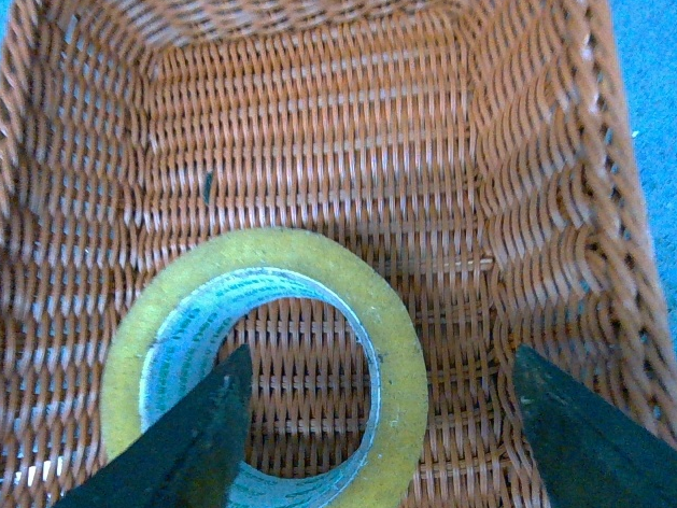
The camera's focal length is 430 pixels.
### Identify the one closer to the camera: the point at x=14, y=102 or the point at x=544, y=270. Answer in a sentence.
Pretty sure it's the point at x=544, y=270.

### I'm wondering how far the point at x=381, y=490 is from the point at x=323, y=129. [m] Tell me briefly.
About 0.160 m, straight-line.

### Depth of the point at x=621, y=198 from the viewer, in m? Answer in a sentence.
The point at x=621, y=198 sits about 0.135 m away.

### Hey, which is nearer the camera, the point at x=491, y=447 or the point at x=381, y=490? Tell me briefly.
The point at x=381, y=490, I think.

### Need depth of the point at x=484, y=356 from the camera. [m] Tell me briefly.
Looks like 0.176 m.

